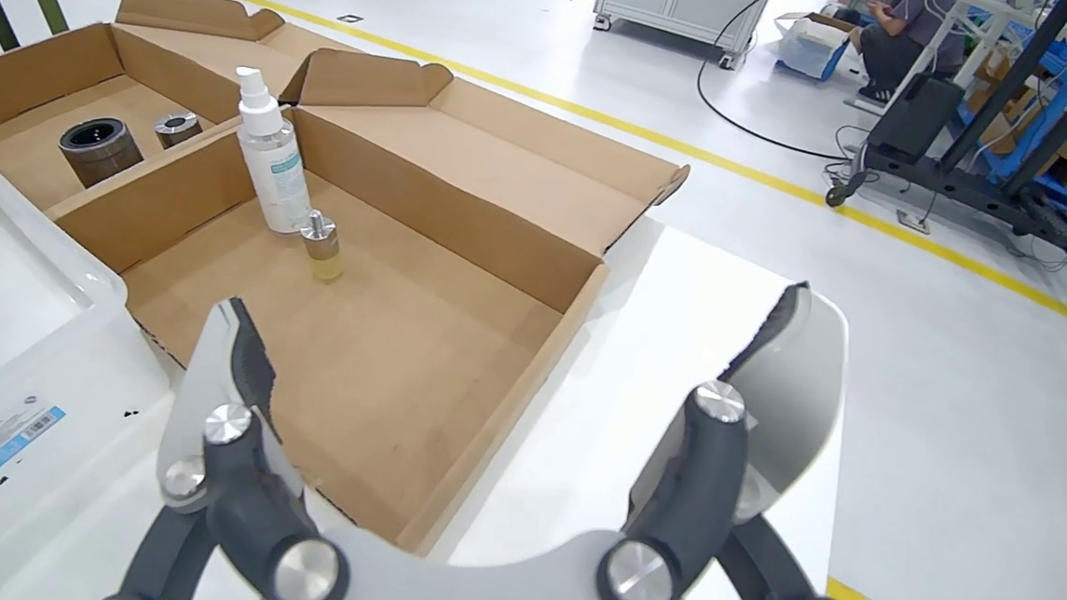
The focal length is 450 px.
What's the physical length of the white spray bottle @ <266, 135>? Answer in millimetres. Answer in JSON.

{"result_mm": 137}

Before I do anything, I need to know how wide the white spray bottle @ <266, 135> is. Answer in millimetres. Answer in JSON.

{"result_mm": 41}

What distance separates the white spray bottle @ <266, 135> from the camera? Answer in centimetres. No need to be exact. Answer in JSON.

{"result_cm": 32}

